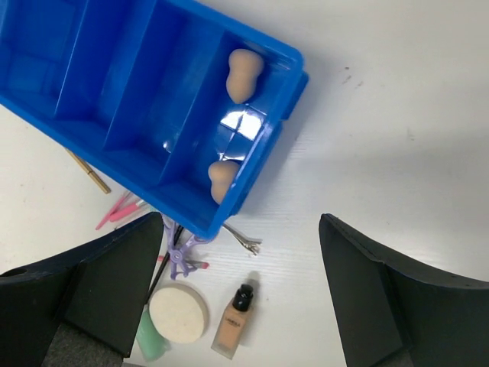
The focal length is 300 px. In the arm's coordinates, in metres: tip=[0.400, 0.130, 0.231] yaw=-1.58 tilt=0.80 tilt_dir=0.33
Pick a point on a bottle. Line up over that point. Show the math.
Bottle: pixel (238, 311)
Going straight down, the gripper lands at: (305, 175)
Offset right in the image ≈ -0.074 m
Offset up in the image ≈ -0.171 m
Image right, in the arm's axes = (cos(yaw), sin(yaw)) = (cos(-1.58), sin(-1.58)) = (-0.009, -1.000)
Image up, in the arm's axes = (-sin(yaw), cos(yaw)) = (1.000, -0.009)
Move = offset right × image right + offset up × image up = -0.074 × (-0.009, -1.000) + (-0.171) × (1.000, -0.009) = (-0.170, 0.076) m
Target = tip + move = (0.400, 0.130) + (-0.170, 0.076) = (0.230, 0.206) m
Distance to move = √((-0.170)² + 0.076²) = 0.186 m
Lined up before moving (within 0.02 m)? 0.186 ≥ 0.02, so no
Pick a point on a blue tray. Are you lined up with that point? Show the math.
Blue tray: pixel (118, 78)
Going straight down, the gripper lands at: (305, 175)
Offset right in the image ≈ -0.249 m
Offset up in the image ≈ 0.123 m
Image right, in the arm's axes = (cos(yaw), sin(yaw)) = (cos(-1.58), sin(-1.58)) = (-0.009, -1.000)
Image up, in the arm's axes = (-sin(yaw), cos(yaw)) = (1.000, -0.009)
Move = offset right × image right + offset up × image up = -0.249 × (-0.009, -1.000) + 0.123 × (1.000, -0.009) = (0.125, 0.248) m
Target = tip + move = (0.400, 0.130) + (0.125, 0.248) = (0.525, 0.378) m
Distance to move = √(0.125² + 0.248²) = 0.278 m
Lined up (within 0.02 m)? 0.278 ≥ 0.02, so no
